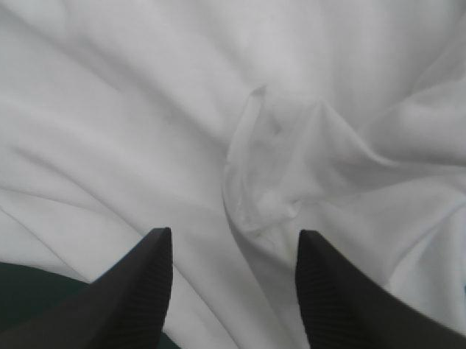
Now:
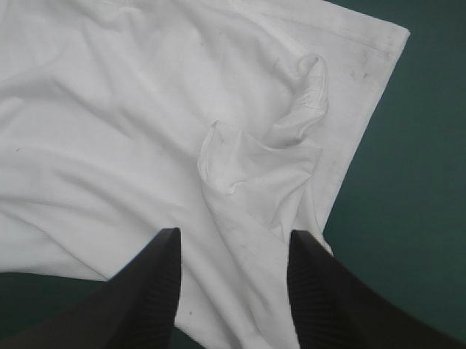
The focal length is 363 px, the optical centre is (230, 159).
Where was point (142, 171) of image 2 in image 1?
[142, 156]
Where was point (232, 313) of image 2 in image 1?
out of view
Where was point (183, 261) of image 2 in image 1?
[214, 302]
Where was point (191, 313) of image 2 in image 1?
out of view
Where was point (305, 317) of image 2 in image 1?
on the gripper
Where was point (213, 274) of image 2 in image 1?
[260, 330]
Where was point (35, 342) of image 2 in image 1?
on the gripper
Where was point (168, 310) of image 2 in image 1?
on the gripper
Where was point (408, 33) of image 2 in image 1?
out of view
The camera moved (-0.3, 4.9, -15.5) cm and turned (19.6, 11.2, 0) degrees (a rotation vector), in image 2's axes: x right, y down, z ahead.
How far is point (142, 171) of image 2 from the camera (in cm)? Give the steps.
Same point in image 1: (142, 156)
Lens distortion: small
With the camera's turn undone = (142, 156) rotated by (-19.6, -11.2, 0) degrees = (53, 290)
Shift in y = 290 - 171 = 119 px
Pixels from centre = 290 - 159 = 131 px
Depth = (focal length · move down - pixels from centre · move ahead) / shift = (363 · 4.9 - 131 · (-15.5)) / 119 = (1778.7 - (-2030.5)) / 119 = 3809.2 / 119 = 32.0 cm
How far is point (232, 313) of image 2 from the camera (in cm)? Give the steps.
Same point in image 1: out of view, so can't triangulate
Depth ≈ 28.9 cm
